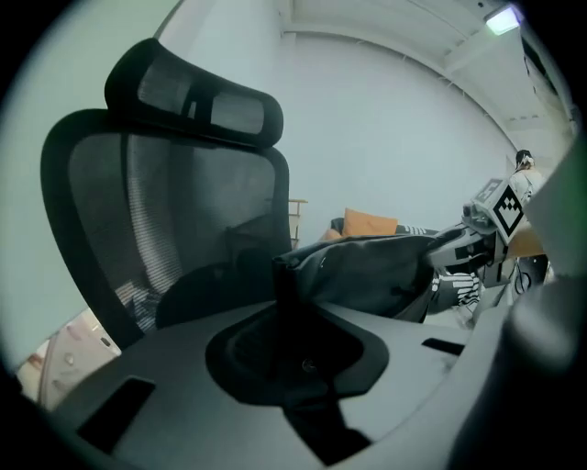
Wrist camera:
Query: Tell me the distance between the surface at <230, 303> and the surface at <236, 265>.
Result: 0.084 meters
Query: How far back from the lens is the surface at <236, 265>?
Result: 0.296 meters
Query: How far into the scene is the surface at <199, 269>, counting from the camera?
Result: 0.232 meters
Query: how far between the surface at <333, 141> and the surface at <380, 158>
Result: 0.526 meters
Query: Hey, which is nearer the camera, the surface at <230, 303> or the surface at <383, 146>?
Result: the surface at <230, 303>
